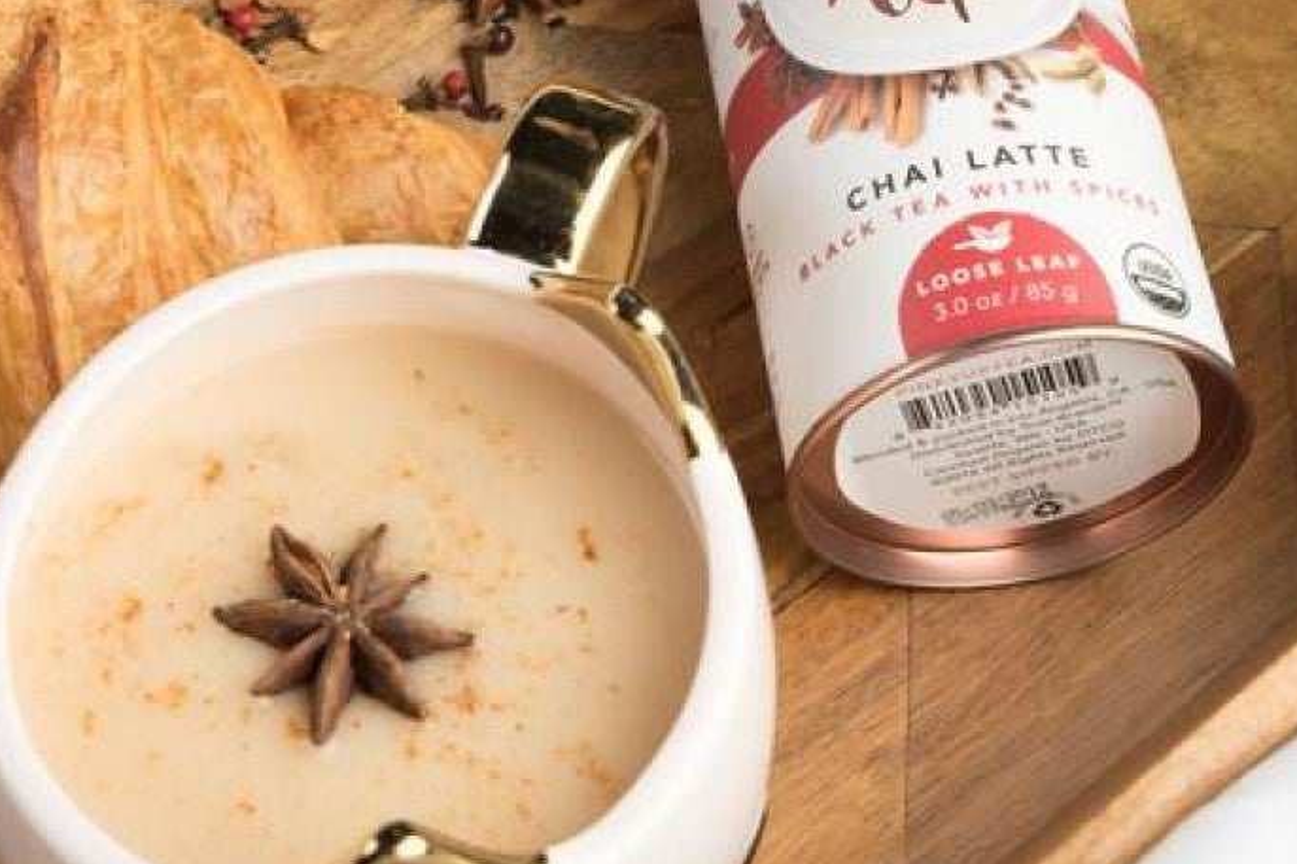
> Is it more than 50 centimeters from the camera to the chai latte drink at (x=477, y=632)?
yes
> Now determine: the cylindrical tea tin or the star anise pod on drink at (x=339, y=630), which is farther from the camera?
the cylindrical tea tin
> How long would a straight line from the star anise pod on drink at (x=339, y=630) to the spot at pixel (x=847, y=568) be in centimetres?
15.3 centimeters
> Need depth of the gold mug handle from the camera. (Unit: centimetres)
63.5 centimeters
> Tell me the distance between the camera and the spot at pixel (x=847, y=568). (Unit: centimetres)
71.8 centimeters
